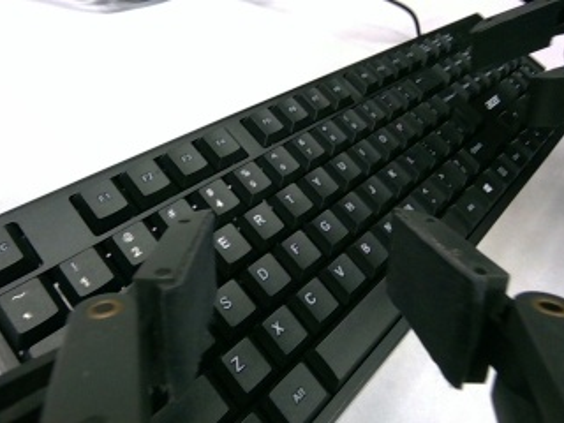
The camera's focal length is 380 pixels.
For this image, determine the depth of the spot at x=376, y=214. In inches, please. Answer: ~7.3 inches
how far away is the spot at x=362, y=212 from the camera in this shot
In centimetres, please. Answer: ~18.0 centimetres
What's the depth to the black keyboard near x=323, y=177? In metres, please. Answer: ~0.183 metres
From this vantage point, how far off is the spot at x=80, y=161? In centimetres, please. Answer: ~17.0 centimetres
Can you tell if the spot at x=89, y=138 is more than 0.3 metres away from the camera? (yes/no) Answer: No
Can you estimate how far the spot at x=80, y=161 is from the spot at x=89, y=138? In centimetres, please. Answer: ~1.4 centimetres
